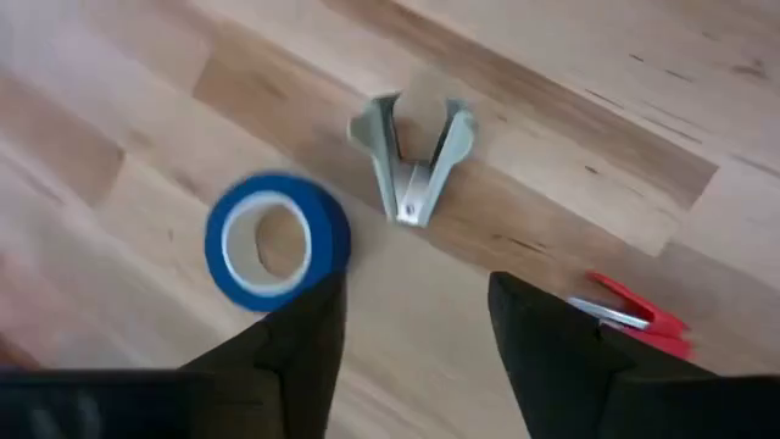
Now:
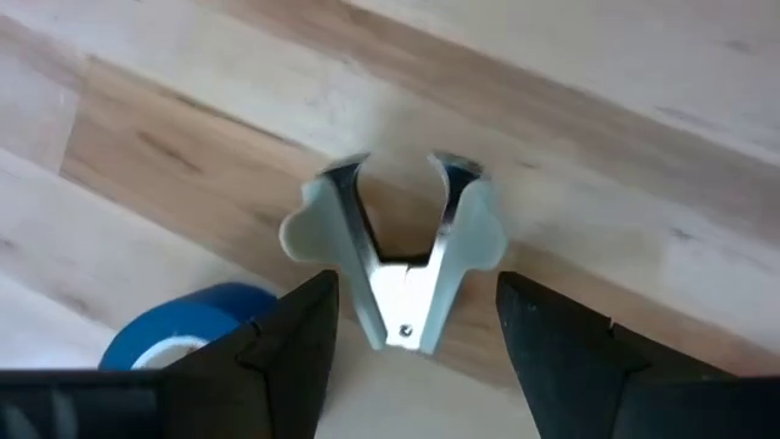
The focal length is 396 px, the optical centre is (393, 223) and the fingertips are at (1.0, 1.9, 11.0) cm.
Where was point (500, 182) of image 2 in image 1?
[482, 126]
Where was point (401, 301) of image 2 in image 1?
[409, 189]
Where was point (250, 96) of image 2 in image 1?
[327, 55]
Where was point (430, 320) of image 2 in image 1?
[426, 202]
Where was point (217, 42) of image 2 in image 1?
[312, 19]
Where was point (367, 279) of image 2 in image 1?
[391, 170]
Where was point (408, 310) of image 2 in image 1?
[413, 195]
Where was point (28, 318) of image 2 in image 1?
[152, 193]
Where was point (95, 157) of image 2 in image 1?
[217, 86]
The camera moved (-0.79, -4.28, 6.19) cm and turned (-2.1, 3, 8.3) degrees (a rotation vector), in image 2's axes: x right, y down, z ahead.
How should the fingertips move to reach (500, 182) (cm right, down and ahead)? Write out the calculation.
Match in image 1: (482, 126)
Lens distortion: small
With the camera's turn undone = (482, 126) rotated by (2.1, -3, -8.3) degrees = (445, 101)
Parallax in y = 101 − 182 = -81 px
Pixels from centre = 101 − 223 = -122 px
Depth = (focal length × move down − pixels from centre × move ahead) / parallax = (396 × (-4.28) − (-122) × 6.19) / (-81) = (-1694.88 − (-755.18)) / (-81) = -939.7 / (-81) = 11.6 cm
Right of the camera = (x − centre x) × depth / focal length = (500 − 393) × 11.6 / 396 = 3.1 cm
Down from the camera = (y − centre y) × depth / focal length = (182 − 223) × 11.6 / 396 = -1.2 cm
Offset = (right, down, depth) − fingertips = (3.1, -1.2, 11.6) − (1.0, 1.9, 11.0) = (2.1, -3.1, 0.6) cm
Is that point where the fingertips would close? no
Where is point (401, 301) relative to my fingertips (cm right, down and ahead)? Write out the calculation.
Match in image 1: (409, 189)
Lens distortion: small
With the camera's turn undone = (409, 189) rotated by (2.1, -3, -8.3) degrees = (382, 174)
Parallax in y = 174 − 301 = -127 px
Pixels from centre = 174 − 223 = -49 px
Depth = (focal length × move down − pixels from centre × move ahead) / parallax = (396 × (-4.28) − (-49) × 6.19) / (-127) = (-1694.88 − (-303.31)) / (-127) = -1391.57 / (-127) = 11.0 cm
Right of the camera = (x − centre x) × depth / focal length = (401 − 393) × 11.0 / 396 = 0.2 cm
Down from the camera = (y − centre y) × depth / focal length = (301 − 223) × 11.0 / 396 = 2.2 cm
Offset = (right, down, depth) − fingertips = (0.2, 2.2, 11.0) − (1.0, 1.9, 11.0) = (-0.8, 0.3, 0.0) cm
Is that point where the fingertips would close? yes
